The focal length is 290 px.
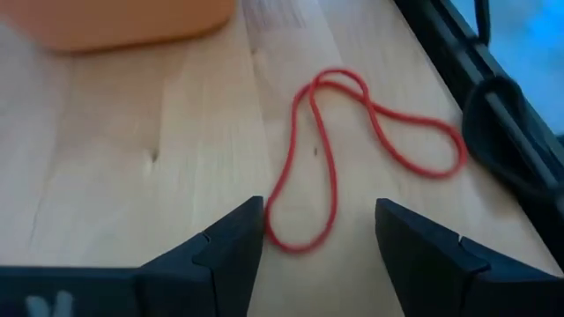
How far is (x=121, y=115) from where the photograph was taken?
0.126 metres

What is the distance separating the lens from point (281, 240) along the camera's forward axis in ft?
0.326

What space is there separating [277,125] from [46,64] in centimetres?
12.2

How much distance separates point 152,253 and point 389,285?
0.080m

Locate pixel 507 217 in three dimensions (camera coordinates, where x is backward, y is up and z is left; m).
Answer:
(-0.103, -0.020, -0.081)

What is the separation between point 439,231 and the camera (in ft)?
0.249

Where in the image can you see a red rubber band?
(368, 105)

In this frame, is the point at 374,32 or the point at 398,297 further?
the point at 374,32

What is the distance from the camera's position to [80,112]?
5.00 inches

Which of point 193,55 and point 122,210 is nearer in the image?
point 122,210

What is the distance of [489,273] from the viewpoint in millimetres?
55

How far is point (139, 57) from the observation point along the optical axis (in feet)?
0.469

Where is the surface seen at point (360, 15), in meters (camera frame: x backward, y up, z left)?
(-0.157, 0.081, -0.042)

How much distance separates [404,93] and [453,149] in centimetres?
3.3

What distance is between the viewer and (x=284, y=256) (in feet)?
0.318

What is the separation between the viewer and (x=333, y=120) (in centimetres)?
12.3

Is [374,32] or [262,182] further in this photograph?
[374,32]

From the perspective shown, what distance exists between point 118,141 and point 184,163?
0.104 ft
